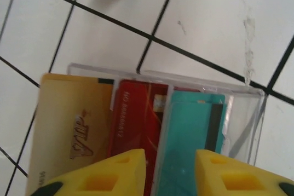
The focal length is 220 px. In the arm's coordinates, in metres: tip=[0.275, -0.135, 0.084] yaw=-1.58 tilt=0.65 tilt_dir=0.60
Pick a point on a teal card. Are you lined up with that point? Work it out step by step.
Teal card: at (193, 145)
Where the gripper would land if lowered vertically: (190, 145)
Offset right in the image ≈ 0.001 m
Offset up in the image ≈ -0.001 m
Image right, in the arm's axes = (cos(yaw), sin(yaw)) = (cos(-1.58), sin(-1.58)) = (-0.009, -1.000)
Image up, in the arm's axes = (-sin(yaw), cos(yaw)) = (1.000, -0.009)
Move = offset right × image right + offset up × image up = 0.001 × (-0.009, -1.000) + (-0.001) × (1.000, -0.009) = (-0.001, -0.001) m
Target = tip + move = (0.275, -0.135) + (-0.001, -0.001) = (0.274, -0.136) m
Distance to move = √((-0.001)² + (-0.001)²) = 0.001 m
Lined up (within 0.02 m)? 0.001 < 0.02, so yes
